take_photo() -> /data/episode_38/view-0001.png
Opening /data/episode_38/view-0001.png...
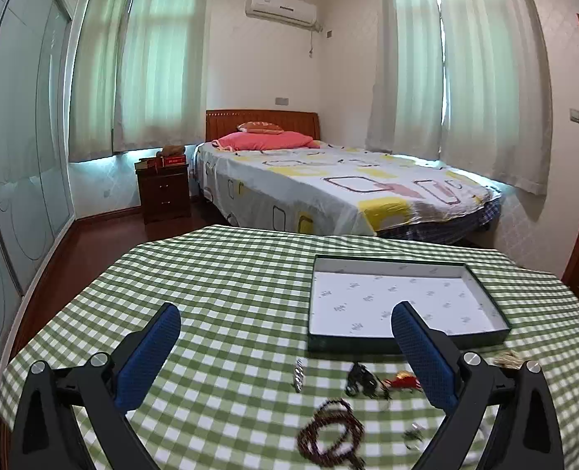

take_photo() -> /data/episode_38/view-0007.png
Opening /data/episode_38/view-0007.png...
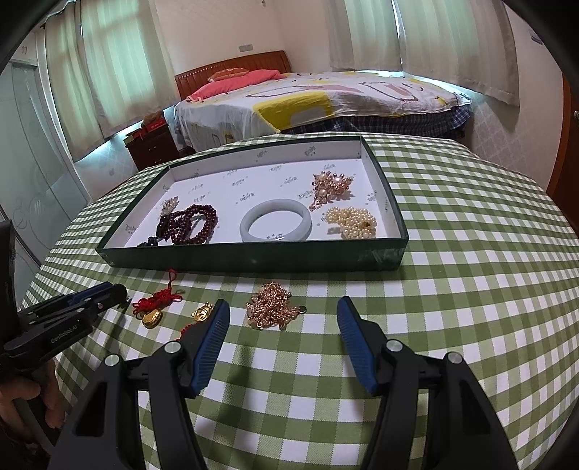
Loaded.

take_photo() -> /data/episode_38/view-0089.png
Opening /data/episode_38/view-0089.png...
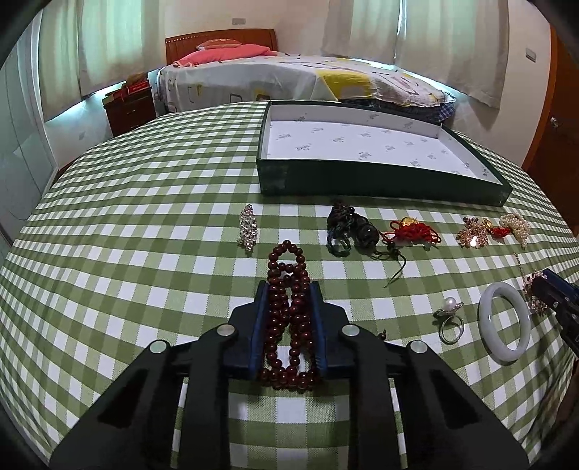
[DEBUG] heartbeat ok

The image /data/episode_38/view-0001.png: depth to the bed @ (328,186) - 0.84 metres
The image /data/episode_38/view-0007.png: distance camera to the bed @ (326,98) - 0.49 metres
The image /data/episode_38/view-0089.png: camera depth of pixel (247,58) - 1.55 metres
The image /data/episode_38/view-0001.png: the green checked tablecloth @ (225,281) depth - 0.45 metres
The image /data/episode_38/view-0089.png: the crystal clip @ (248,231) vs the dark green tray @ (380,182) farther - the dark green tray
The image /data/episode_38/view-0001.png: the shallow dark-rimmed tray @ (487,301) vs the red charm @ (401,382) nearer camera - the red charm
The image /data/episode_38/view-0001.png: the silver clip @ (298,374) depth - 0.27 metres
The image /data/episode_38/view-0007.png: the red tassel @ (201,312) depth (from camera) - 0.16 metres
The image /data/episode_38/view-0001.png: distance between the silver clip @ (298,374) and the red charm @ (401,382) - 0.13 metres
